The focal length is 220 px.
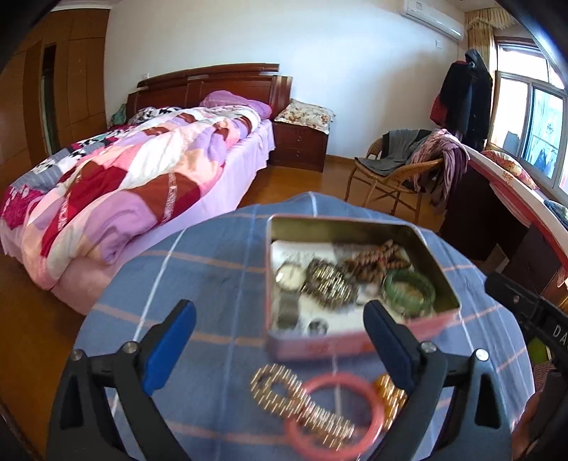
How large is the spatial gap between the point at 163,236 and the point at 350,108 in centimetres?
220.8

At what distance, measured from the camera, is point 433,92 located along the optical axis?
1.51 metres

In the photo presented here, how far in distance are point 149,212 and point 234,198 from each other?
64.7cm

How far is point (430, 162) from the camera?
2.611ft

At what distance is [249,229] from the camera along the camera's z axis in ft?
0.94

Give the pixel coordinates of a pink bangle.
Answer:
(333, 411)

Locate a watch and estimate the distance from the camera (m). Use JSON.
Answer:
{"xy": [289, 278], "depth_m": 0.224}

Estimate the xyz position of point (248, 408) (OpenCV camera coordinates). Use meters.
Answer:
(-0.023, 0.129, 0.131)

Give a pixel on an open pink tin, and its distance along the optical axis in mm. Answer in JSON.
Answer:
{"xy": [319, 346], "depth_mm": 150}

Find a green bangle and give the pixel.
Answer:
(408, 290)

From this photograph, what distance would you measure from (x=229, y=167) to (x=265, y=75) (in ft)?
4.92

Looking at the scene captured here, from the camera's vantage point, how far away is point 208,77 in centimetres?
171.3

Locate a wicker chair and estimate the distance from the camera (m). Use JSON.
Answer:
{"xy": [394, 177], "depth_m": 0.949}

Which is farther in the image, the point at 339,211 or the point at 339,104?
the point at 339,104

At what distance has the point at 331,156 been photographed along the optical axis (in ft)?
7.31

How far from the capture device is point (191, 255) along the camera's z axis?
239 millimetres

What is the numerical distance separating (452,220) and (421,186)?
572 millimetres

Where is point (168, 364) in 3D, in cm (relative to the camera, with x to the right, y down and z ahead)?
(-4.4, 5.0, 7.0)

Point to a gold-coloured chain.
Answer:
(284, 394)

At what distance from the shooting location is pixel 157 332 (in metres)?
0.07

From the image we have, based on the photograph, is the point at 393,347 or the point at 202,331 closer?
the point at 393,347

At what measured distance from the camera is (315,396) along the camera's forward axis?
0.14 meters

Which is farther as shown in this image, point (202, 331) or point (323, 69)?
point (323, 69)
